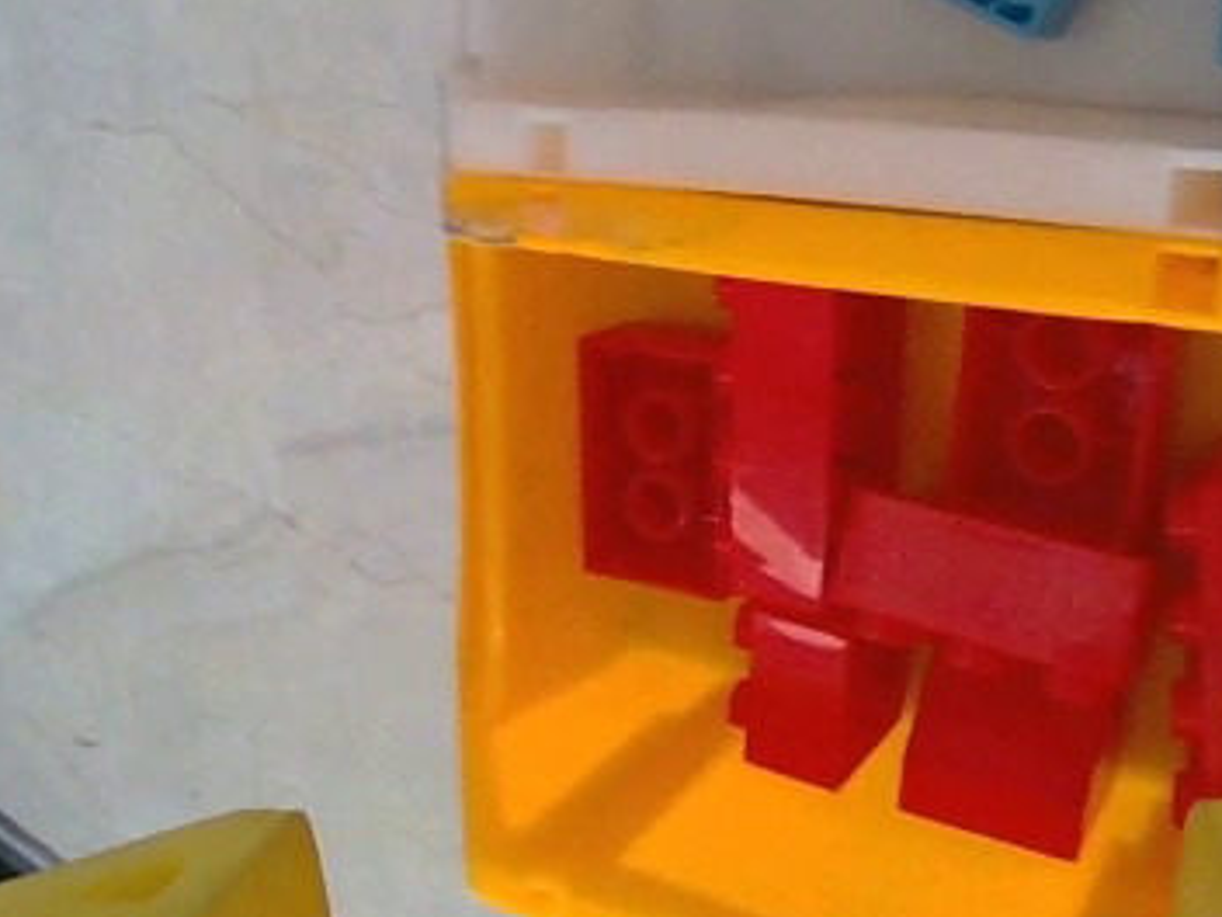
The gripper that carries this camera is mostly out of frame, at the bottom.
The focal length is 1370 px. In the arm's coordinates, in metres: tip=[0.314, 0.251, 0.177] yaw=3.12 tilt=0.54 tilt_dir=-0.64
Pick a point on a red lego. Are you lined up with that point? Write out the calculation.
Red lego: at (650, 376)
Spot straight below the gripper: (1118, 464)
Gap right in the image ≈ -0.086 m
Gap up in the image ≈ 0.007 m
Image right, in the arm's axes = (cos(yaw), sin(yaw)) = (cos(3.12), sin(3.12)) = (-1.000, 0.022)
Image up, in the arm's axes = (-sin(yaw), cos(yaw)) = (-0.022, -1.000)
Move = gap right × image right + gap up × image up = -0.086 × (-1.000, 0.022) + 0.007 × (-0.022, -1.000) = (0.086, -0.009) m
Goal = tip + move = (0.314, 0.251) + (0.086, -0.009) = (0.400, 0.242) m
Length of the move = √(0.086² + (-0.009)²) = 0.086 m
Lined up (within 0.02 m)? 0.086 ≥ 0.02, so no
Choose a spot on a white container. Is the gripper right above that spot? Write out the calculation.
White container: at (682, 26)
Spot straight below the gripper: (1118, 464)
Gap right in the image ≈ -0.092 m
Gap up in the image ≈ 0.073 m
Image right, in the arm's axes = (cos(yaw), sin(yaw)) = (cos(3.12), sin(3.12)) = (-1.000, 0.022)
Image up, in the arm's axes = (-sin(yaw), cos(yaw)) = (-0.022, -1.000)
Move = gap right × image right + gap up × image up = -0.092 × (-1.000, 0.022) + 0.073 × (-0.022, -1.000) = (0.090, -0.075) m
Goal = tip + move = (0.314, 0.251) + (0.090, -0.075) = (0.404, 0.176) m
Length of the move = √(0.090² + (-0.075)²) = 0.117 m
Lined up (within 0.02 m)? 0.117 ≥ 0.02, so no
